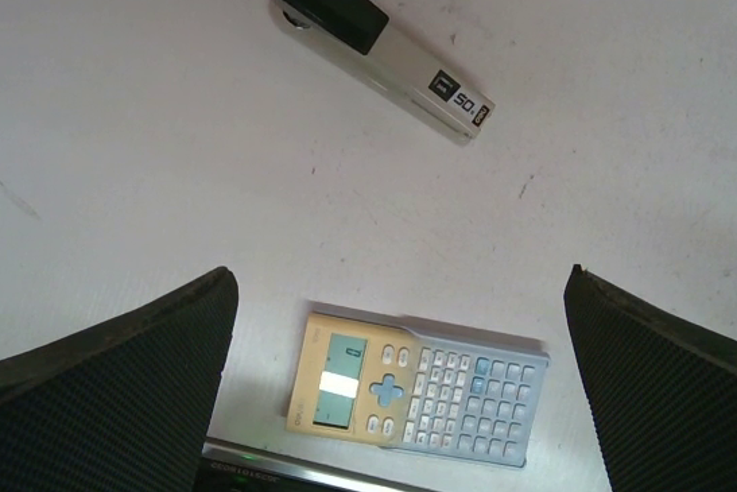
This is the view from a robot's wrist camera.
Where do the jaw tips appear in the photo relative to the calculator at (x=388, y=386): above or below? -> above
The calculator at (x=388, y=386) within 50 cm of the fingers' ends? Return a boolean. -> true
